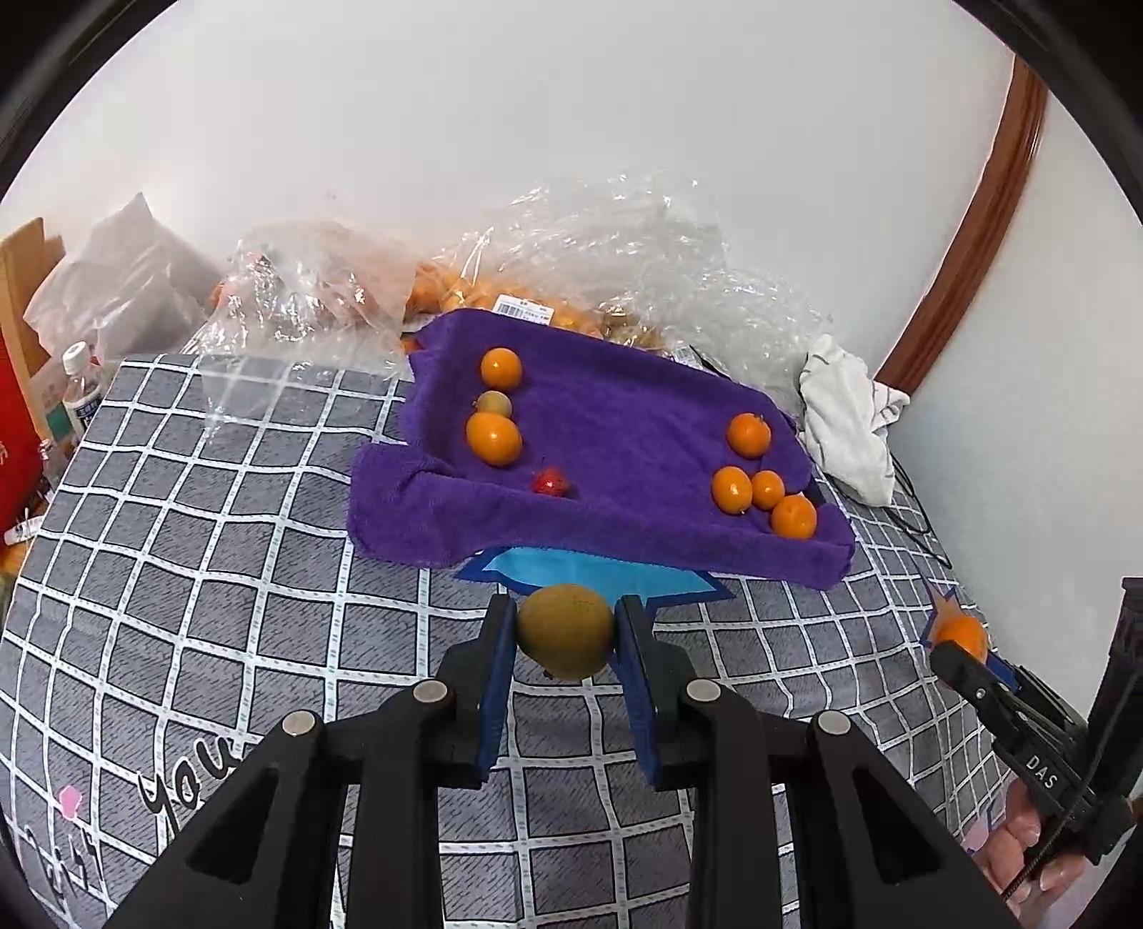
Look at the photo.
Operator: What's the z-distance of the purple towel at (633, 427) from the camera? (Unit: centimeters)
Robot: 36.5 cm
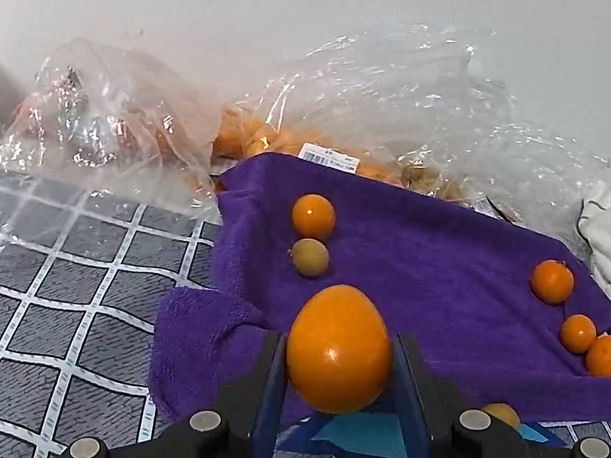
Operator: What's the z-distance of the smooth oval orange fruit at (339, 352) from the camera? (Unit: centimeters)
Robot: 10.6 cm
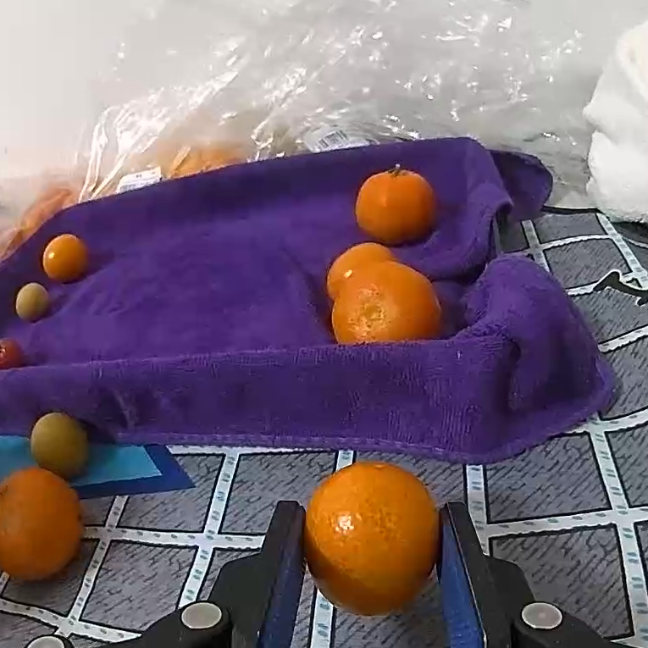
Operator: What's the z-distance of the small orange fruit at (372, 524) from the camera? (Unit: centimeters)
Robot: 10.3 cm
